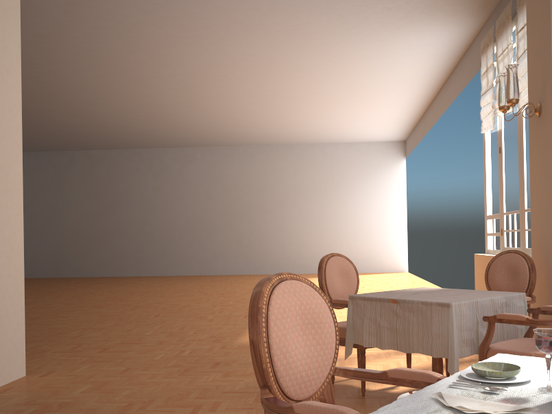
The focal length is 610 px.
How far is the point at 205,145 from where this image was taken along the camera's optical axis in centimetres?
1889

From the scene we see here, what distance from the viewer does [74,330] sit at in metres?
7.31

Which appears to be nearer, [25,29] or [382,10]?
[382,10]

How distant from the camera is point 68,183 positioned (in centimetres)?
1950

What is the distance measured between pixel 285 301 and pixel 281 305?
0.03 metres

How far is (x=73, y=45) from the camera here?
931cm

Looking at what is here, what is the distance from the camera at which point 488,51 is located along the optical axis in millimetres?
7751

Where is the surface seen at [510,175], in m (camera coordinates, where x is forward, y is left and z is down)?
(6.95, -2.71, -0.37)

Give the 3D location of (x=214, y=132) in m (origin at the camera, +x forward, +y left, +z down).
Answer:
(16.69, 1.67, -2.01)

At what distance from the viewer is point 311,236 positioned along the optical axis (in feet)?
61.1

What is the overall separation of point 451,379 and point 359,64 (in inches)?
370

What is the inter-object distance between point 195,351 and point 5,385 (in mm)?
1716

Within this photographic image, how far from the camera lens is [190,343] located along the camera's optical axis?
6.20 meters

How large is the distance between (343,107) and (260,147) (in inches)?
218

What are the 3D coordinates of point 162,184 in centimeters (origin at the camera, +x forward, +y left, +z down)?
(1919, 355, -71)

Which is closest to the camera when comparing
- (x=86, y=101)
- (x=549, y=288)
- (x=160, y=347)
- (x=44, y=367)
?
(x=549, y=288)

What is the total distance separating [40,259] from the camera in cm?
1945

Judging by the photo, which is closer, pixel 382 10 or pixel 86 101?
pixel 382 10

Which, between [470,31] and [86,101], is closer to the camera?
[470,31]

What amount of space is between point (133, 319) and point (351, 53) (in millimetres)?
5290

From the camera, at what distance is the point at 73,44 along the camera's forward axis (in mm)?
9240

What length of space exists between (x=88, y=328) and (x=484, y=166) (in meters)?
5.54

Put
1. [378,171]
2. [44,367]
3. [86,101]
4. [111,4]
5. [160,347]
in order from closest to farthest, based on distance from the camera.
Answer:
[44,367]
[160,347]
[111,4]
[86,101]
[378,171]
